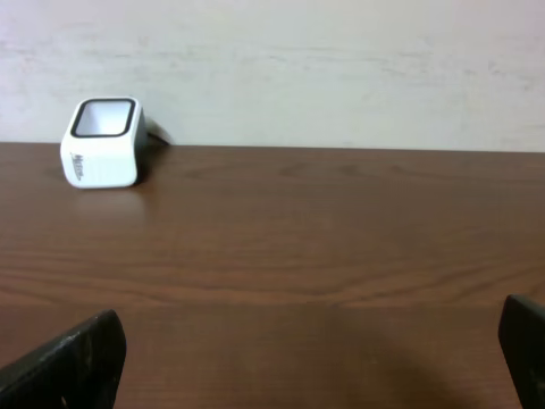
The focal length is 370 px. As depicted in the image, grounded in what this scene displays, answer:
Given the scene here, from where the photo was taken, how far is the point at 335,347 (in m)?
0.277

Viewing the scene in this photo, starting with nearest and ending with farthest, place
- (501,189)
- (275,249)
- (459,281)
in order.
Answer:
(459,281)
(275,249)
(501,189)

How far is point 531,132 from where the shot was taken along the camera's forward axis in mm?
551

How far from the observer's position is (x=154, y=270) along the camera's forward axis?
1.173 feet

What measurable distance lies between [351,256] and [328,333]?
0.327ft

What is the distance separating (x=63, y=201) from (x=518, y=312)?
49.8cm

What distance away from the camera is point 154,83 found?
563mm

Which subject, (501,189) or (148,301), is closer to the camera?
(148,301)

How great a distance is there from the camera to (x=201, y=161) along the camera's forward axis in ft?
1.835

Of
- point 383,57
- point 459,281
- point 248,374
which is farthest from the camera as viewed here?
point 383,57

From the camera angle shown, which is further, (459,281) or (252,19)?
(252,19)

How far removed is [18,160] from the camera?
1.868ft

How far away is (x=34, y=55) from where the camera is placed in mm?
557

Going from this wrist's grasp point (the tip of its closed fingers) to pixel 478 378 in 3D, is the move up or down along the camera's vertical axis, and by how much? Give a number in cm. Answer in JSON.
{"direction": "down", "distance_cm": 8.9}

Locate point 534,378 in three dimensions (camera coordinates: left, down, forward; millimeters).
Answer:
(-59, 39, 78)

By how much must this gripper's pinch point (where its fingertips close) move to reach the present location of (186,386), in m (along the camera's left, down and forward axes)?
(0.066, 0.090, 0.161)

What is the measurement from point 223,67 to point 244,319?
0.382m

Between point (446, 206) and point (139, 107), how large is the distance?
0.425m

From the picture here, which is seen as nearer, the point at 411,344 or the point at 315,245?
the point at 411,344

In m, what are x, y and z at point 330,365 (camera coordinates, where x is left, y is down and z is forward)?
(-0.043, 0.116, 0.264)

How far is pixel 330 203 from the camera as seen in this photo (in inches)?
17.82

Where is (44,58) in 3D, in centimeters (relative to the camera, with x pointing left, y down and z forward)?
(32.8, -21.2, 55.8)

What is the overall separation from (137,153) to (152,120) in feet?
0.377

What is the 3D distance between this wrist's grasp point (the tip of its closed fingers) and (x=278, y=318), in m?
0.217

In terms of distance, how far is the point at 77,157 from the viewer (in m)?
0.466

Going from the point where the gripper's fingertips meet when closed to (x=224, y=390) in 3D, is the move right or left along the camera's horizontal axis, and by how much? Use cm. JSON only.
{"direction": "left", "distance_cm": 4.0}

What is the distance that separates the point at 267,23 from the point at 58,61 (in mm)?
311
